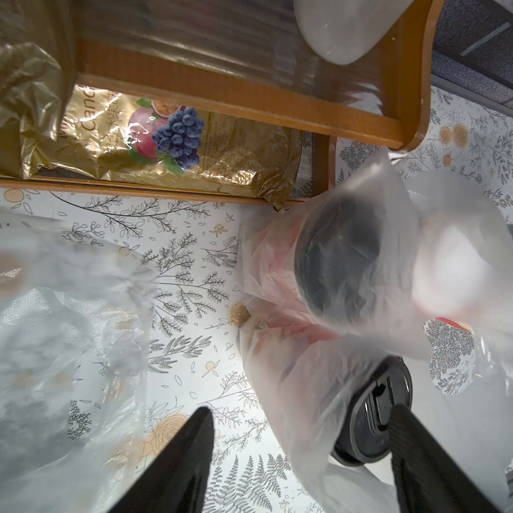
- Which side of the frame should the arm head for if it wants to touch the black lid at pixel (363, 442): left or right?
- Right
- Sliding the black lid at pixel (363, 442) straight sideways out of the frame, which way is the shorter trip, left or right?
- Right
